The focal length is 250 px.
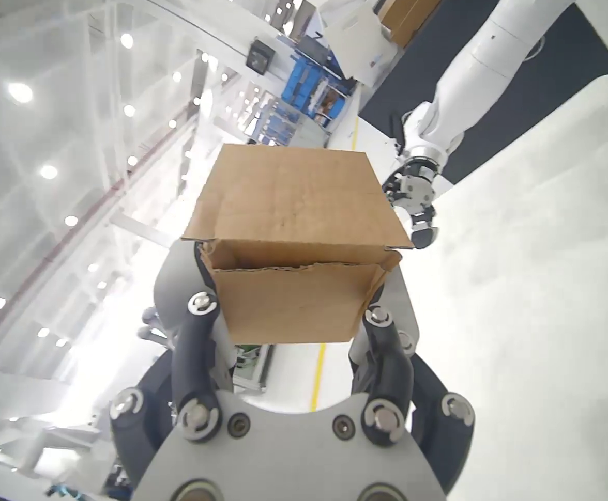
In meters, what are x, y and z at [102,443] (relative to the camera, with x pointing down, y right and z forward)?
(4.978, -5.191, 5.591)

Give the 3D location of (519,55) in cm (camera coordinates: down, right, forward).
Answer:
(-28.9, 31.9, 34.5)

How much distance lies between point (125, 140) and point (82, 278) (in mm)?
4283

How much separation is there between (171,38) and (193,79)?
1.34 metres

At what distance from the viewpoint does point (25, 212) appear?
16.377ft

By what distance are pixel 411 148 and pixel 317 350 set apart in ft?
6.84

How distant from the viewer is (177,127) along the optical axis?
26.742 ft

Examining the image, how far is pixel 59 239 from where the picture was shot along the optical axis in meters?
6.13

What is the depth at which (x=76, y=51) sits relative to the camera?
15.128 ft

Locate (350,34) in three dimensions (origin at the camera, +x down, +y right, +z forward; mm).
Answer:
(-872, 190, 974)

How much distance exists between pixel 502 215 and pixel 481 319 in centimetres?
23.1

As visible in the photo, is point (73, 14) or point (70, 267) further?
point (70, 267)

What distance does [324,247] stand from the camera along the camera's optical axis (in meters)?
0.09

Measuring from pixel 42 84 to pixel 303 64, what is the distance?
229.49 inches

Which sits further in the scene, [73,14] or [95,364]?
[95,364]

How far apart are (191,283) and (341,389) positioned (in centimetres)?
192.7

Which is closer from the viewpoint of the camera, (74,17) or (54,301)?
(74,17)

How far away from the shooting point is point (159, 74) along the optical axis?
6.81 meters

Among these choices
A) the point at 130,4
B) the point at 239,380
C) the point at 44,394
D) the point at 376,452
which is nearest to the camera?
the point at 376,452

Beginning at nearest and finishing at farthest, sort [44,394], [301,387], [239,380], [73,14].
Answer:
1. [301,387]
2. [239,380]
3. [73,14]
4. [44,394]

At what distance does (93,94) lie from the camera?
5454 millimetres

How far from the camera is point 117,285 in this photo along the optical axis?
7.63 meters

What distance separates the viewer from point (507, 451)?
1.137 ft
